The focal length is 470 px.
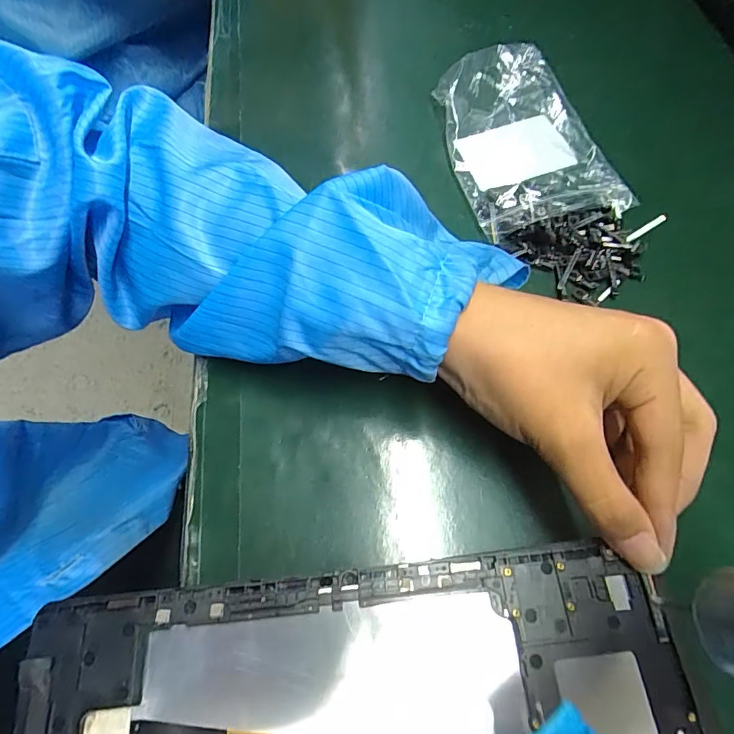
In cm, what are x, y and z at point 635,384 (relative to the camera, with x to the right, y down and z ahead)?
(10.2, 0.6, 18.0)

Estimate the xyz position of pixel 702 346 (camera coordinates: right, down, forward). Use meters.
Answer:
(0.189, -0.012, 0.267)

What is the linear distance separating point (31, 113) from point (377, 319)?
20.1 centimetres

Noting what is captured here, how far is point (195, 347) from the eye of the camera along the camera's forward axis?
0.25m

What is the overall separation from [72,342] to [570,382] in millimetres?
1180

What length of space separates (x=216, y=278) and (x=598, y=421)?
0.592 feet

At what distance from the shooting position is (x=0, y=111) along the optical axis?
226mm

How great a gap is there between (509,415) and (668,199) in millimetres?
211

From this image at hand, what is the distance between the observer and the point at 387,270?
18.8 centimetres

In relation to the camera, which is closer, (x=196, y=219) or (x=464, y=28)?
(x=196, y=219)

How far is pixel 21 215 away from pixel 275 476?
17.5 centimetres

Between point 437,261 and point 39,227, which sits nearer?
point 437,261

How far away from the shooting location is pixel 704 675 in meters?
0.18

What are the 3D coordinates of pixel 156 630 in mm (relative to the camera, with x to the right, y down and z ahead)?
(-80, 100, 180)

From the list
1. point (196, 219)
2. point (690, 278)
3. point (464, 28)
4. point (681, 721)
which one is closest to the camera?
point (681, 721)

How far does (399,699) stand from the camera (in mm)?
179

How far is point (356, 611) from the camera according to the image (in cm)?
18.3

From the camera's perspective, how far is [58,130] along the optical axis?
0.23m

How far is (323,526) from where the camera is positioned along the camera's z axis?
8.76 inches

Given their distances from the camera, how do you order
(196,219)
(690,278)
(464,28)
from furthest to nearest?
(464,28), (690,278), (196,219)

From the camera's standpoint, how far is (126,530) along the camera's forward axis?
1.009 feet

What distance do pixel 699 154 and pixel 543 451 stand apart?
0.28 meters

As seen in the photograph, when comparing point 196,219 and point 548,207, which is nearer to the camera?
point 196,219
